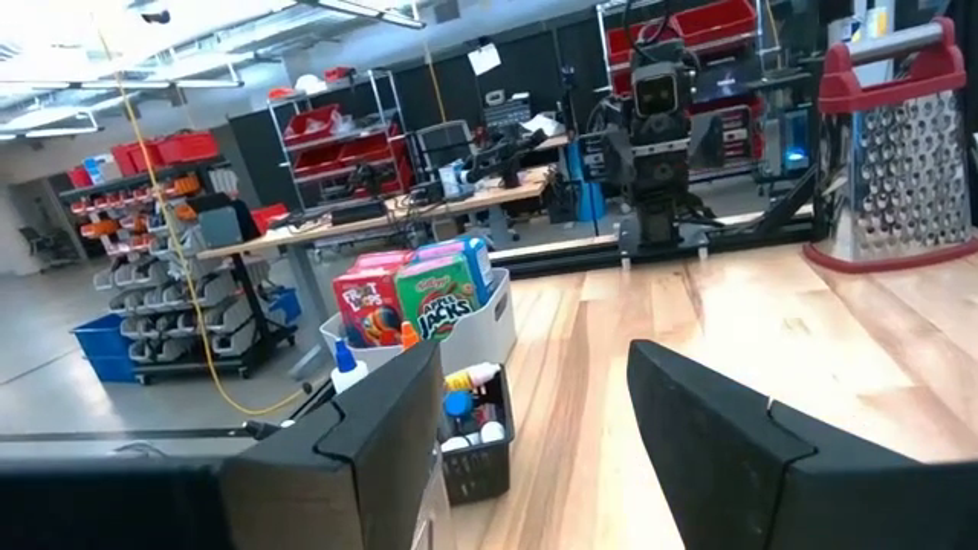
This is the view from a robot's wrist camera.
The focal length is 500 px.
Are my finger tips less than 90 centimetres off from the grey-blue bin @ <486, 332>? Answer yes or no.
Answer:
yes
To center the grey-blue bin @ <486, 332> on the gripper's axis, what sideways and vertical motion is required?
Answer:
1.8 centimetres to the left, 16.4 centimetres down
